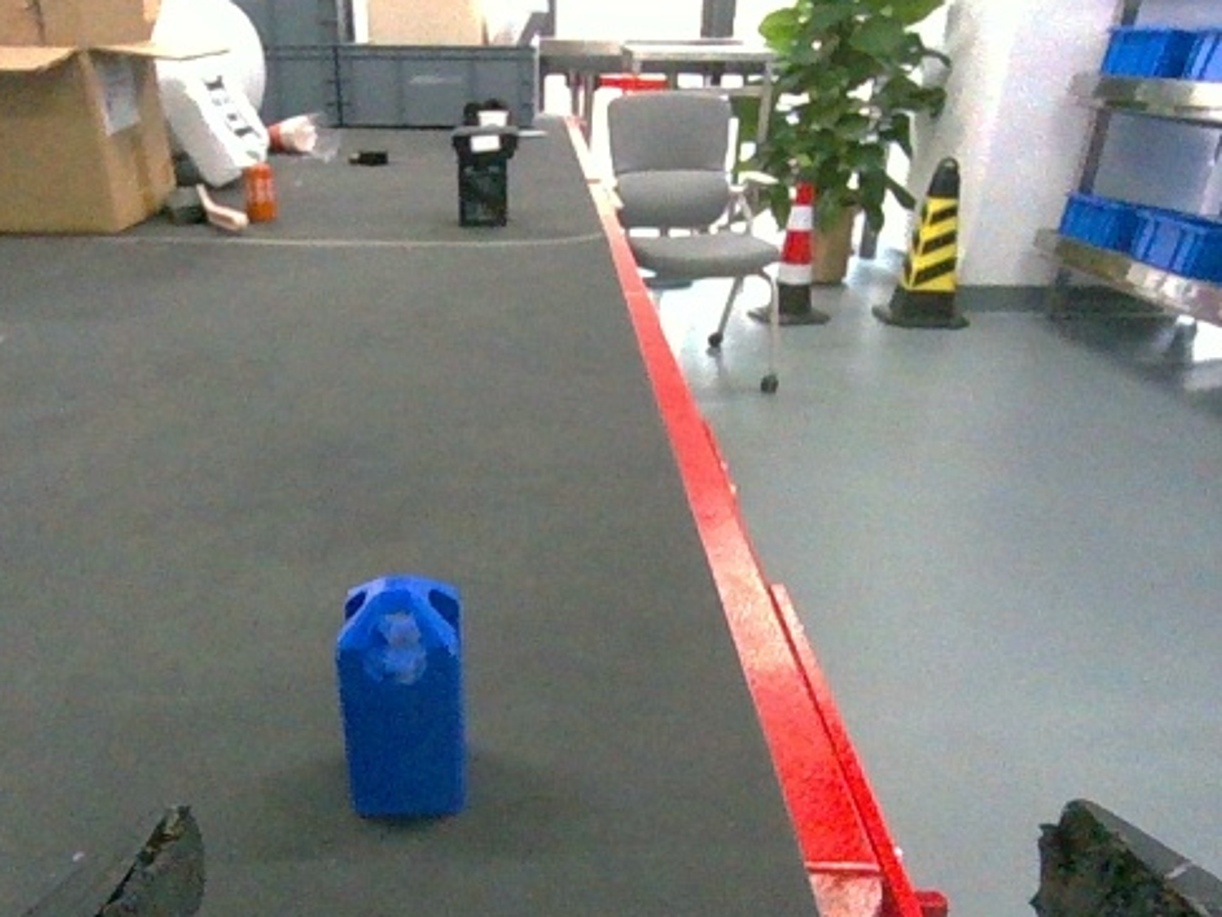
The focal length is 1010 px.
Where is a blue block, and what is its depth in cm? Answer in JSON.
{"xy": [401, 683], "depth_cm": 37.8}
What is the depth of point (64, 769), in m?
0.442
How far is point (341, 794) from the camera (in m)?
0.422
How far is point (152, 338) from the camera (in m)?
1.030
